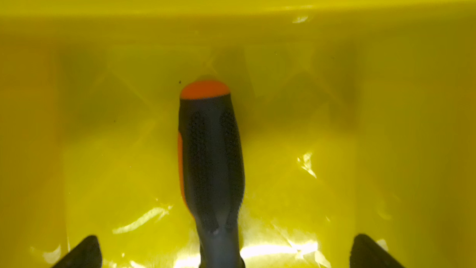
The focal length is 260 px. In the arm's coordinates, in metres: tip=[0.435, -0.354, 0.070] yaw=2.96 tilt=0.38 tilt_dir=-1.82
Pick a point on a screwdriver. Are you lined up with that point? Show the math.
Screwdriver: pixel (210, 149)
Going straight down, the gripper lands at: (231, 217)
Offset right in the image: about -0.009 m
Offset up in the image: about 0.031 m
Image right, in the arm's axes = (cos(yaw), sin(yaw)) = (cos(2.96), sin(2.96)) = (-0.984, 0.181)
Image up, in the arm's axes = (-sin(yaw), cos(yaw)) = (-0.181, -0.984)
Move = offset right * image right + offset up * image up = -0.009 * (-0.984, 0.181) + 0.031 * (-0.181, -0.984) = (0.003, -0.032) m
New position = tip + move = (0.435, -0.354) + (0.003, -0.032) = (0.438, -0.386) m
Distance to move = sqrt(0.003^2 + (-0.032)^2) = 0.032 m
Lined up (within 0.02 m)? 0.032 >= 0.02, so no
